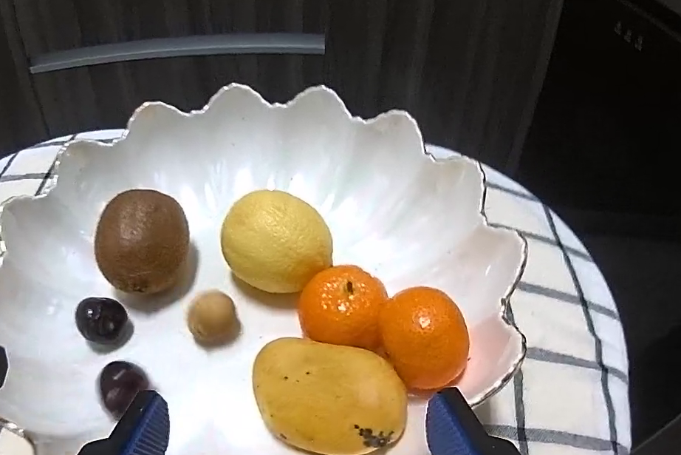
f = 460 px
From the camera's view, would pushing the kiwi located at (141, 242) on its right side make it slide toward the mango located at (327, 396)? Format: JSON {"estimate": "no"}
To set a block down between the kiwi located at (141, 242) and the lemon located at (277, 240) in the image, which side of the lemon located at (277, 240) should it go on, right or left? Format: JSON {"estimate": "left"}
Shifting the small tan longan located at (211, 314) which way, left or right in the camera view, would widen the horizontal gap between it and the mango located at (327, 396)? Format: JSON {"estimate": "left"}
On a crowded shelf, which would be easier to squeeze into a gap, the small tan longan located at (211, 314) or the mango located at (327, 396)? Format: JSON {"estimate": "the small tan longan"}
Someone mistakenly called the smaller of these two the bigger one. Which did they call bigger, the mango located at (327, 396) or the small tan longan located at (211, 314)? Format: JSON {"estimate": "the small tan longan"}
